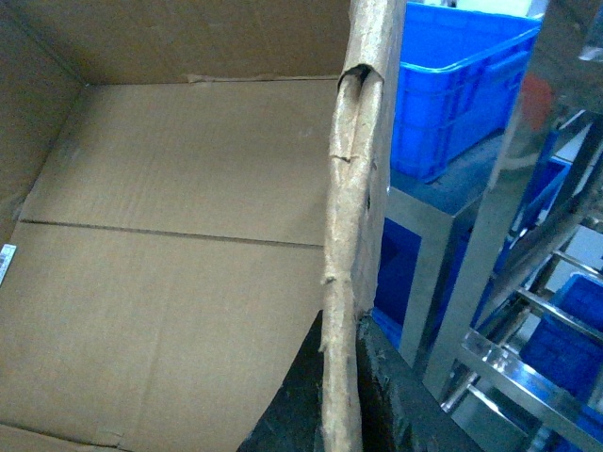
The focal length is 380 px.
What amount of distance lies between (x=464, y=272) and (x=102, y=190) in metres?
0.435

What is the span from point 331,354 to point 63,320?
0.931 ft

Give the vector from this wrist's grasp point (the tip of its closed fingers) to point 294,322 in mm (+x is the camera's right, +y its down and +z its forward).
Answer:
(-17, 36, 149)

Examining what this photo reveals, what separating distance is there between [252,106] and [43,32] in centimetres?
17.7

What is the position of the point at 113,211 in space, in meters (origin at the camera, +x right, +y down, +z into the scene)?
(-0.159, -0.018, 0.310)

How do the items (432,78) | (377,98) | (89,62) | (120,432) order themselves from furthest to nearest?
(432,78) → (89,62) → (120,432) → (377,98)

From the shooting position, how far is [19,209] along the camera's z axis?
1.044 feet

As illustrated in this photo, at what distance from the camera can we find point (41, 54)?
31.8 cm

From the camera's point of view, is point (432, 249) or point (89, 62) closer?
point (89, 62)

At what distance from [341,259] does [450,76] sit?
485 mm

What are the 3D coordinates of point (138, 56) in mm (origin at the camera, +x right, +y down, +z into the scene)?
(-143, -152, 322)

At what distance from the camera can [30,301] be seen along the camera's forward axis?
11.54 inches

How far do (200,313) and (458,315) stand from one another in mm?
409

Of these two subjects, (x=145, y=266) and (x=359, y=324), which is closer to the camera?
(x=359, y=324)

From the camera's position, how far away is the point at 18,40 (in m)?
0.299

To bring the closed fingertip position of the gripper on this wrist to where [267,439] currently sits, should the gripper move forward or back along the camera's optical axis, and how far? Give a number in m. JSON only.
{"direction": "back", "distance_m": 0.042}

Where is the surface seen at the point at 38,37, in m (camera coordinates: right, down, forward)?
(-0.221, -0.162, 0.311)

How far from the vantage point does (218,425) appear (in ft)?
0.779

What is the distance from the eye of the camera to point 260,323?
0.837 ft

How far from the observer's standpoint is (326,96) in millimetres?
299

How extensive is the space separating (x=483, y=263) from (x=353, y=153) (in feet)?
1.476

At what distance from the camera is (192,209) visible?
0.297m

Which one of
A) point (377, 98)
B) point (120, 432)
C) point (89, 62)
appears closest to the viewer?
point (377, 98)

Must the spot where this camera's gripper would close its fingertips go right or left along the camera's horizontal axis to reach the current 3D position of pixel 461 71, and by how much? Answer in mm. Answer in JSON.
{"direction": "right", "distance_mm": 186}

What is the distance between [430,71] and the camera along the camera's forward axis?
0.453 metres

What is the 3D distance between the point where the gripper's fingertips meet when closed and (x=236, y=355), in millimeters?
170

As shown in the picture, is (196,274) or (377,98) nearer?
(377,98)
